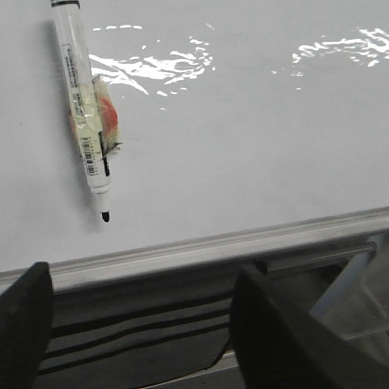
Input: How far forward along the tool axis does the whiteboard seen at (250, 147) sit relative to the gripper's fingertips? No need to be exact.
Output: ~18 cm
Input: For alignment with the whiteboard seen at (250, 147), is a rightward move of the end effector required? (Y/N)
Output: Y
